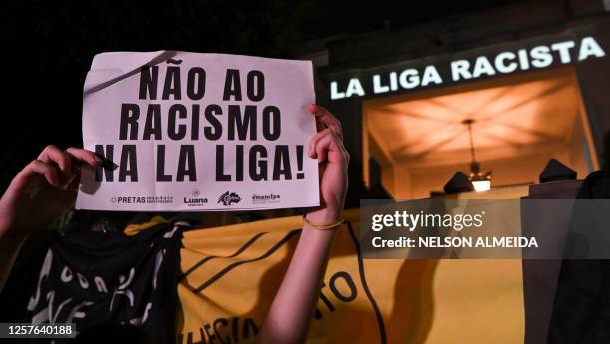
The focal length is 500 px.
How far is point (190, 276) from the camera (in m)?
1.140
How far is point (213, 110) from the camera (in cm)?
83.2
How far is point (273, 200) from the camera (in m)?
0.806
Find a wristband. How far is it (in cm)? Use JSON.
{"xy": [323, 225], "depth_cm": 83.7}
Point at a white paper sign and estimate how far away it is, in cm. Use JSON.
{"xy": [198, 133], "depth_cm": 82.0}
